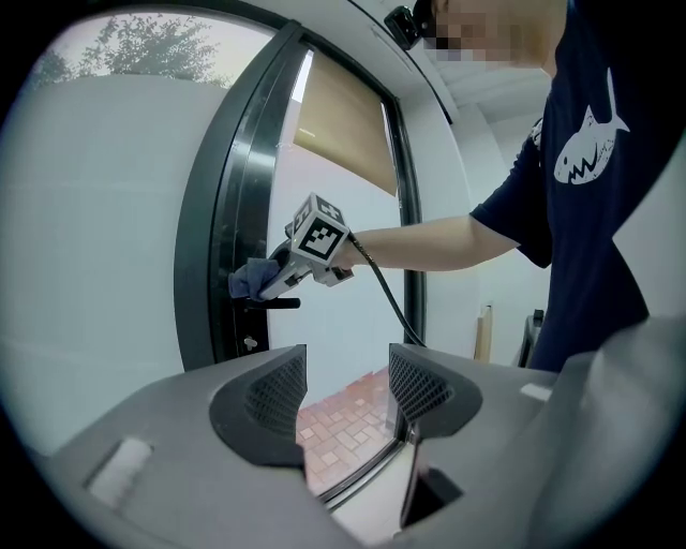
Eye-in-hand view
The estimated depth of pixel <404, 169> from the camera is 85 centimeters.
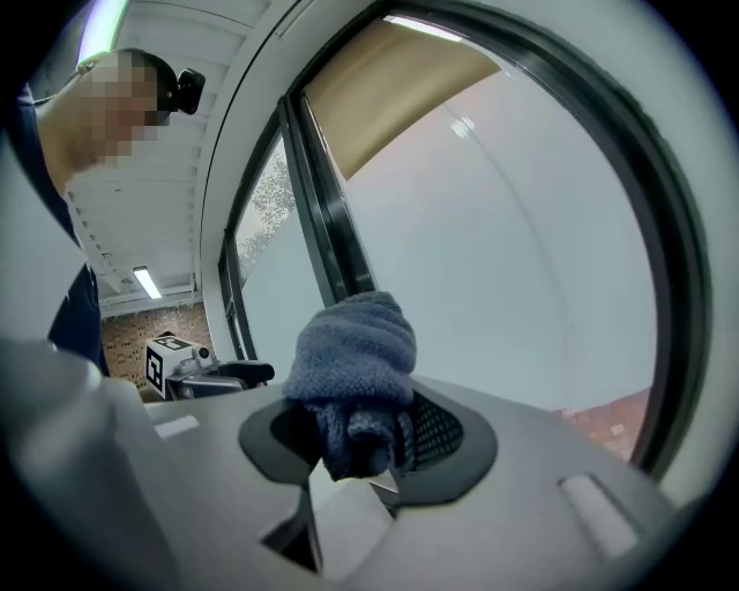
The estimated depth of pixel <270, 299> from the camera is 109 centimeters.
